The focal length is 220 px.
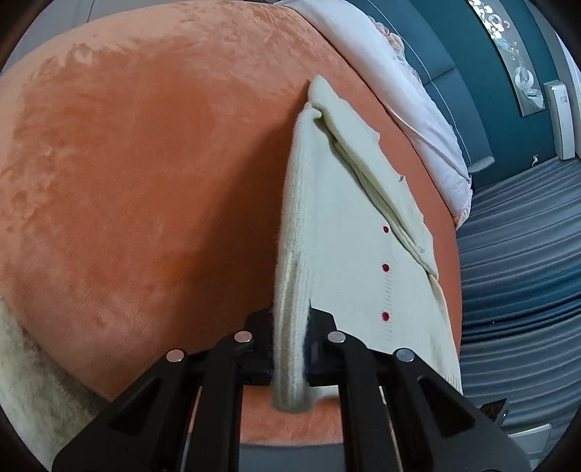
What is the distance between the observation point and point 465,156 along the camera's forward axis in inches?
56.23

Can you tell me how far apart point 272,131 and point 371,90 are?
0.74m

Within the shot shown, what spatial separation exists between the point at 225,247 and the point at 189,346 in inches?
3.22

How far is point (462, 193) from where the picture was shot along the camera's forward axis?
114.1cm

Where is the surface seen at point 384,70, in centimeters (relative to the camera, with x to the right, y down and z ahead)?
(36.5, -65.4, 63.7)

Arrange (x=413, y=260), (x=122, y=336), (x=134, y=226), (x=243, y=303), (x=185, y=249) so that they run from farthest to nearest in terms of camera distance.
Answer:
(x=413, y=260) > (x=243, y=303) > (x=185, y=249) > (x=134, y=226) > (x=122, y=336)

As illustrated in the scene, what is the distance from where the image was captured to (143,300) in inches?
4.64

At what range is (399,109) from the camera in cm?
74.2

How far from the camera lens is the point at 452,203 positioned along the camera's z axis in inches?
45.50

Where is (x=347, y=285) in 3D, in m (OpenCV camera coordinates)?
(0.060, 0.052, 0.228)

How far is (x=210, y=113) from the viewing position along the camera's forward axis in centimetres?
18.8

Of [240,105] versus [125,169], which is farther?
[240,105]

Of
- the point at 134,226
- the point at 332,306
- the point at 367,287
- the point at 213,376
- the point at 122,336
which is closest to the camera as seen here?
the point at 213,376

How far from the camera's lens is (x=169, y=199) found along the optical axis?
0.483 feet

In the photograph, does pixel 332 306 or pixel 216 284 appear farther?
pixel 332 306

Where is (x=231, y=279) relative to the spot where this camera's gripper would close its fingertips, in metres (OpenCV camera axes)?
(-0.046, -0.002, 0.037)

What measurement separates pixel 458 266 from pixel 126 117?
1.45 m

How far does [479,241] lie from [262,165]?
2.10m

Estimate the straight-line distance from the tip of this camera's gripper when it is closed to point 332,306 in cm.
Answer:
9.1

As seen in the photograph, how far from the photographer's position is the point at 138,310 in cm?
11.4

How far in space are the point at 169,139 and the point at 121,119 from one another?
0.05 metres

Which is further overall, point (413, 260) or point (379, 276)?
point (413, 260)

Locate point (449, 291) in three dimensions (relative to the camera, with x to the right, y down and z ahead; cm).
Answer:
(64.9, 22.4, 72.8)

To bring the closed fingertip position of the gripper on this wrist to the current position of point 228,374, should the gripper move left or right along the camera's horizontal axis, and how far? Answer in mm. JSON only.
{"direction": "left", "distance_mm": 20}

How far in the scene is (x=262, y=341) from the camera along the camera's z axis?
0.262ft

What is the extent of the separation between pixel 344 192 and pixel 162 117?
22.8 centimetres

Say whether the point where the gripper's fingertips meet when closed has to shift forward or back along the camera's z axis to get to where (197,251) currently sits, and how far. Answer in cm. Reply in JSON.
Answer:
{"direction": "forward", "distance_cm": 2.4}
